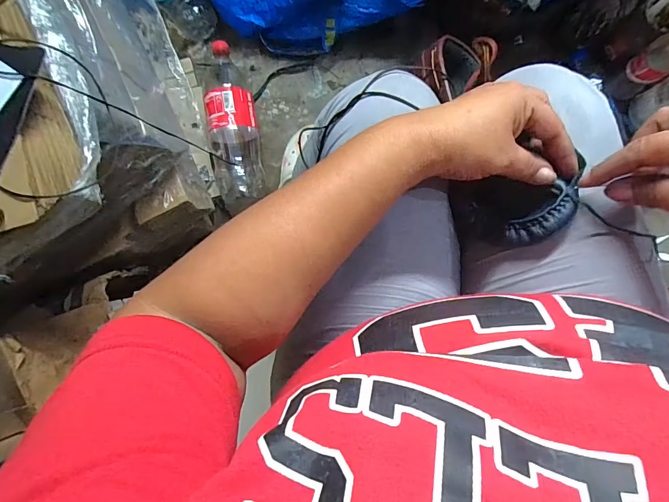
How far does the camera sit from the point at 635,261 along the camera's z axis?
0.302 meters

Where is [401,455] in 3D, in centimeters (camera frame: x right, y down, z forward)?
(2.3, 6.9, 13.2)

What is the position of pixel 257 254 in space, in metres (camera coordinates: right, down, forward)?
(-0.044, 0.002, 0.224)

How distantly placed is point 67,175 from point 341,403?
0.351 metres

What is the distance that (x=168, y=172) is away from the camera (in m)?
0.572

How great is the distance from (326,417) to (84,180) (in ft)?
1.102

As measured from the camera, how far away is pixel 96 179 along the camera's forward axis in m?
0.374

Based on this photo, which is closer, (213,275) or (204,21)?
(213,275)

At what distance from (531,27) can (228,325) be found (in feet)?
2.570

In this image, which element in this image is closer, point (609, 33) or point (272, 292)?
point (272, 292)

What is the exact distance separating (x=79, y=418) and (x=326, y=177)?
0.175m

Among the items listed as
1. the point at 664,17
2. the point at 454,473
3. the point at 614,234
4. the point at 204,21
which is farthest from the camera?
the point at 204,21

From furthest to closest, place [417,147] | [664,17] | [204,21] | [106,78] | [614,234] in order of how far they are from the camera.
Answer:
[204,21]
[664,17]
[106,78]
[614,234]
[417,147]

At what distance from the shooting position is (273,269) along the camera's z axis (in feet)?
0.741

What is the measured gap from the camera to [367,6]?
669 mm

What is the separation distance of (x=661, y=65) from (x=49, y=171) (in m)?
0.812

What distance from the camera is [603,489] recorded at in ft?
0.414

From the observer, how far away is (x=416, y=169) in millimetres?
258

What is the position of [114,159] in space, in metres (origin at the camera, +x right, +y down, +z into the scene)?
(-0.280, -0.116, 0.496)

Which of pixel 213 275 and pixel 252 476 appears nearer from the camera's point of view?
pixel 252 476

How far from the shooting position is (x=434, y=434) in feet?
0.447

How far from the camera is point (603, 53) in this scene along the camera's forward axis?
0.667 metres

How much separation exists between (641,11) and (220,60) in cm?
70.5
